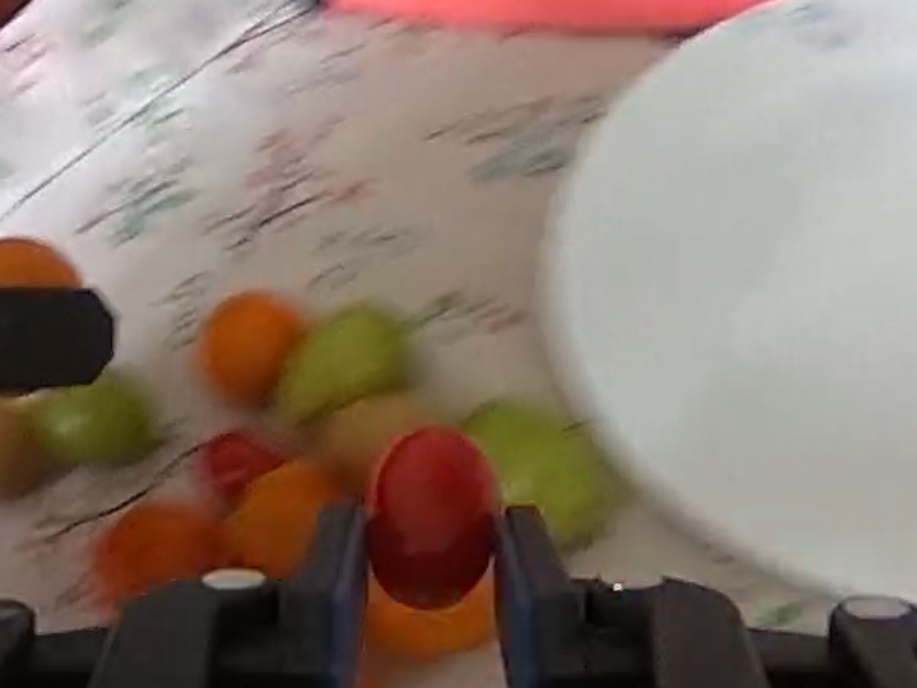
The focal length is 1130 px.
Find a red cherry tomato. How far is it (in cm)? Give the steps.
Position in the image: (434, 487)
Endpoints: (432, 429), (432, 609)
Span in pixels = 609 - 429 = 180 px
Actual span ≈ 2.3 cm
Depth = focal length · actual span / span in pixels = 1130 · 2.3 / 180 = 14.4 cm
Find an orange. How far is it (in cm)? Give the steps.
Position in the image: (249, 335)
Endpoints: (219, 393), (273, 294)
Span in pixels = √((273 - 219)² + (393 - 294)²) = 113 px
Actual span ≈ 2.9 cm
Depth = focal length · actual span / span in pixels = 1130 · 2.9 / 113 = 29.0 cm
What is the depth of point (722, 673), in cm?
8.0
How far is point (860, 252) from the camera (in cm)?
26.5
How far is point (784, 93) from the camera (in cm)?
30.4
